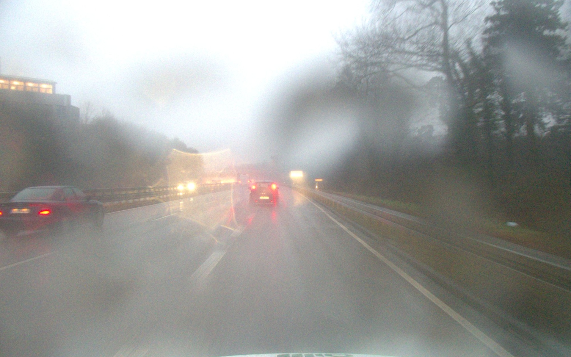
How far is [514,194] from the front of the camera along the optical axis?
1905cm

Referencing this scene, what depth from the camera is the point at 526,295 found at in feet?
19.9

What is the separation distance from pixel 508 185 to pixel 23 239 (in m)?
18.3

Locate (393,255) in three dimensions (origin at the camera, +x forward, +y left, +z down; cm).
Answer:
(997, -214, 157)

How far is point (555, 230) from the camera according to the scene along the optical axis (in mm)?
15359

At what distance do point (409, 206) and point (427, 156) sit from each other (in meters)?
11.8

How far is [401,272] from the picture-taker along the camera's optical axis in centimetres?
836

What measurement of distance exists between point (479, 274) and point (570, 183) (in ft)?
34.6

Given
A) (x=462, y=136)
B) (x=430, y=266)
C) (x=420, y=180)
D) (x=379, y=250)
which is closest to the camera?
(x=430, y=266)

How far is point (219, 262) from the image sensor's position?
876 centimetres

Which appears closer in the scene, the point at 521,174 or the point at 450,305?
the point at 450,305

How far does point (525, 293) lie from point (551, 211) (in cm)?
1236

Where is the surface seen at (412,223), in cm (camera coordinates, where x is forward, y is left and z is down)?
(1524, -387, 146)

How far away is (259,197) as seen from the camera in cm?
2607

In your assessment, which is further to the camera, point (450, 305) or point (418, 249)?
point (418, 249)

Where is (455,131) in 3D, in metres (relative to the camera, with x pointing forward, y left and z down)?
(31.11, -10.69, -2.72)

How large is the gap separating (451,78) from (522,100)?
8831 millimetres

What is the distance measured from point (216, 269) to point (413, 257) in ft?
12.8

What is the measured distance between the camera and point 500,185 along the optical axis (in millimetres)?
21059

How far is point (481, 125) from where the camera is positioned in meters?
32.4

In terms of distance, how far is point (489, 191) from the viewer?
22649 mm

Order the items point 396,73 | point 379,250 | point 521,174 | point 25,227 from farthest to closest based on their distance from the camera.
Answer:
point 396,73 > point 521,174 > point 25,227 > point 379,250

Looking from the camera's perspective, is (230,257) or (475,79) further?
(475,79)
